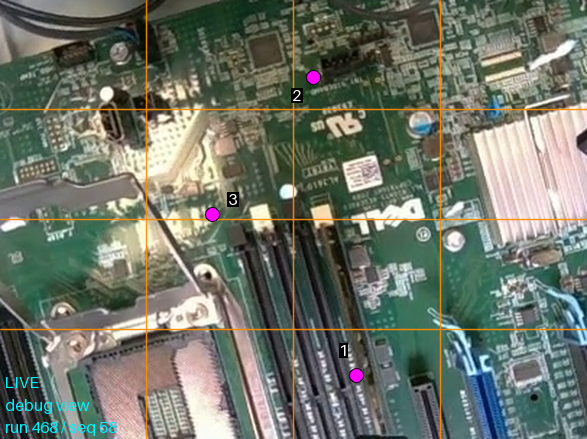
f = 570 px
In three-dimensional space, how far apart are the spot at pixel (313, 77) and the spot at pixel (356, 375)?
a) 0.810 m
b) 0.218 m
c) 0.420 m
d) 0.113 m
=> d) 0.113 m
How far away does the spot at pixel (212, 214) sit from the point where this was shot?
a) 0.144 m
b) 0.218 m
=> b) 0.218 m
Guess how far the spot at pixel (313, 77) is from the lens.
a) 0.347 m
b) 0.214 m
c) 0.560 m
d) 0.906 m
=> b) 0.214 m
